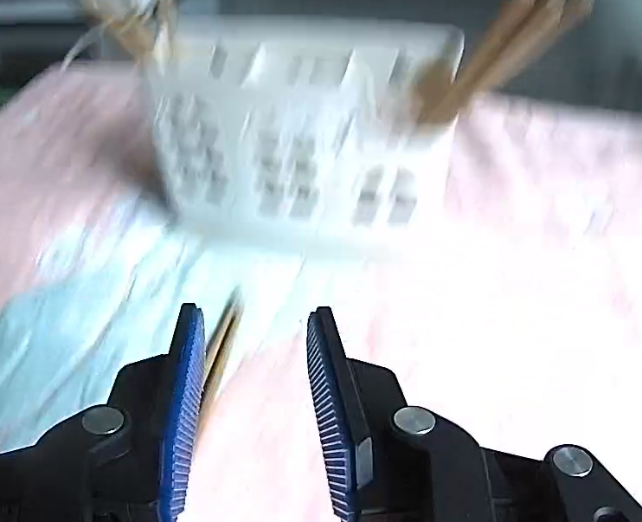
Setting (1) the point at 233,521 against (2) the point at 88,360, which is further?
(2) the point at 88,360

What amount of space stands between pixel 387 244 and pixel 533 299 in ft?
0.355

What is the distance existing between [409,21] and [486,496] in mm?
756

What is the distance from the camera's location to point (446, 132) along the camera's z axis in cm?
29.0

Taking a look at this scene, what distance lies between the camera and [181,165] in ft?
1.134

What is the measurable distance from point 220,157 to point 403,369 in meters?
0.173

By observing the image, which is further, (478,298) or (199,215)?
(199,215)

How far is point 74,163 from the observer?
465mm

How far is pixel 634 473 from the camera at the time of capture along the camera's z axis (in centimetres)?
24.9

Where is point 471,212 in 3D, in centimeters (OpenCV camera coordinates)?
(11.8, -3.5, 40.3)

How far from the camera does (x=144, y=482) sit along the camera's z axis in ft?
0.233

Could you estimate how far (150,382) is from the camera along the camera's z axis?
0.300ft

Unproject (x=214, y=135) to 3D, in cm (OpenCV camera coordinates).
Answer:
(-6.5, -7.6, 31.5)

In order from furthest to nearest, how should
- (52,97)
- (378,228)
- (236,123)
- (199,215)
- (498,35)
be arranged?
(52,97)
(199,215)
(378,228)
(236,123)
(498,35)

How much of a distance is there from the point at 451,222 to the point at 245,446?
22.3 cm

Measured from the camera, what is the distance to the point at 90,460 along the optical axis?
7.0 centimetres

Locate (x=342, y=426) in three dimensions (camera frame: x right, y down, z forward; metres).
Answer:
(0.004, 0.028, 0.087)

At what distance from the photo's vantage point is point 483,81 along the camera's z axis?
23.6 centimetres

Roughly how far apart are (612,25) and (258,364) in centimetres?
80.5

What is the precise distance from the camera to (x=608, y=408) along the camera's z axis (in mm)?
280

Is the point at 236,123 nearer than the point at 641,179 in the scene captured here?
Yes

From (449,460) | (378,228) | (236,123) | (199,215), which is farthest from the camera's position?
(199,215)

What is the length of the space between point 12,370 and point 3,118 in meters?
0.379
